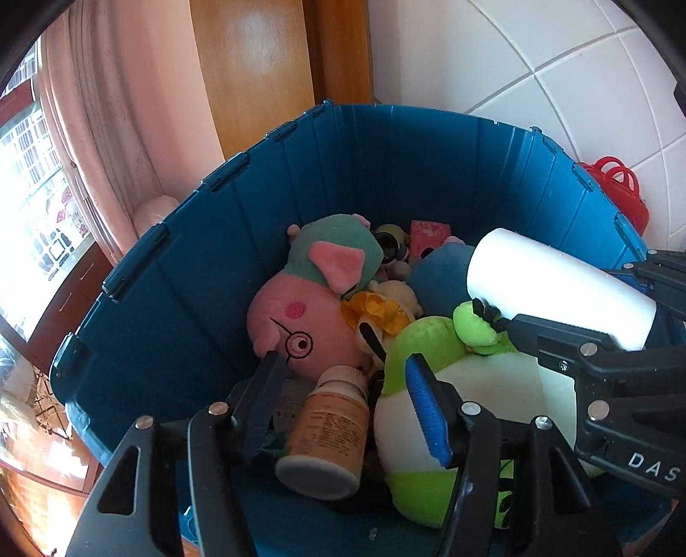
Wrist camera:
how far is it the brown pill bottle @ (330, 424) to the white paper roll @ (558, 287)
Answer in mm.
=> 146 millimetres
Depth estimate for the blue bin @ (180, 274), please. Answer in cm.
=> 16.9 centimetres
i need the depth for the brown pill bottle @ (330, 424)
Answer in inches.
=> 5.9 inches
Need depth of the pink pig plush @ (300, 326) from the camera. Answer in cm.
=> 22.3 centimetres
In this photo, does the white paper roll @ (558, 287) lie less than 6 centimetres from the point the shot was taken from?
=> No
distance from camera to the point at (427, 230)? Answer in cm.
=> 50.9 centimetres
